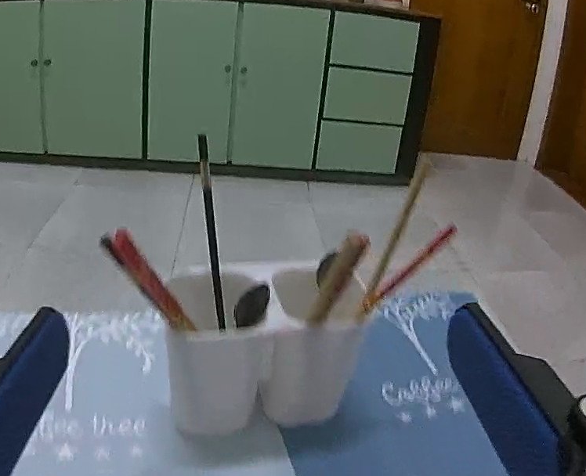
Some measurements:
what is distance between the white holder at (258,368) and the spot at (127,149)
~181.3 cm
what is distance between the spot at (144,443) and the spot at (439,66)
~253.4 cm
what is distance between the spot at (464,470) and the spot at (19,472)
~35.2 cm
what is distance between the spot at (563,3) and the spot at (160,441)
~290.6 cm
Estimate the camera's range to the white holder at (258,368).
~34.0 cm
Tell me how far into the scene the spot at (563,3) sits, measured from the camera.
~221.1 cm
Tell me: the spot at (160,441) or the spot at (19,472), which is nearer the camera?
The spot at (19,472)
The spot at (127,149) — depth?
~195.2 cm
